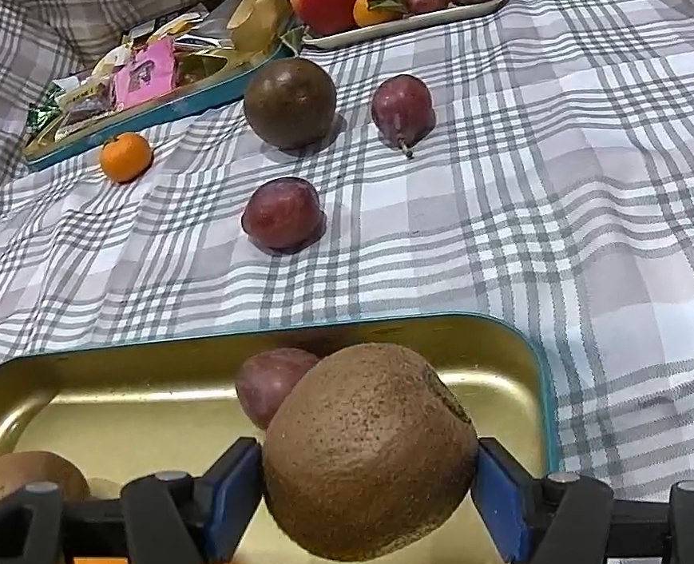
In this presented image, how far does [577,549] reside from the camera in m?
0.068

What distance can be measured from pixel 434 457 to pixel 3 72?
0.696 metres

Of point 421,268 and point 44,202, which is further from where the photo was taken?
point 44,202

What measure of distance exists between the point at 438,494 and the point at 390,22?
1.469 ft

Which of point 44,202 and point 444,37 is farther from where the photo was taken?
point 44,202

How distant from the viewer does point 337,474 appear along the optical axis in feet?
0.388

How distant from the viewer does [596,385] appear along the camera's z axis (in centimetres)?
20.8

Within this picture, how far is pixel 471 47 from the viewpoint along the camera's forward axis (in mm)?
421

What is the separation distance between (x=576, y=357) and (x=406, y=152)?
0.168 meters

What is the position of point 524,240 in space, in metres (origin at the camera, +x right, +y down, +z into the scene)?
(0.078, -0.019, 0.256)

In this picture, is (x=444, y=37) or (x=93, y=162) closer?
(x=444, y=37)

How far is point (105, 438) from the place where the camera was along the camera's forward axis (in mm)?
283

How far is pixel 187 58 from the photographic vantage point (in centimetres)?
49.8

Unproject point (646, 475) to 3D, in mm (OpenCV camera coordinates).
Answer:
(106, 68, 186)

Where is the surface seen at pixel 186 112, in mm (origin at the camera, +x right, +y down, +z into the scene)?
(-143, -151, 504)

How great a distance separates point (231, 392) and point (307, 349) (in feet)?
0.158

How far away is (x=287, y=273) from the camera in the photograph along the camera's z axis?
0.991 feet

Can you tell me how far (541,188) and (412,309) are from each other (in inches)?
3.47

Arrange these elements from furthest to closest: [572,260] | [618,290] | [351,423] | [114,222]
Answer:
1. [114,222]
2. [572,260]
3. [618,290]
4. [351,423]

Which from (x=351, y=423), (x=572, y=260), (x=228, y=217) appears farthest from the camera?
(x=228, y=217)

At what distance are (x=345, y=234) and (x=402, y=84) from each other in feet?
0.338

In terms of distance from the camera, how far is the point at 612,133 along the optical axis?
0.946 feet

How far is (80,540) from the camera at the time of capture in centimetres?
8.5
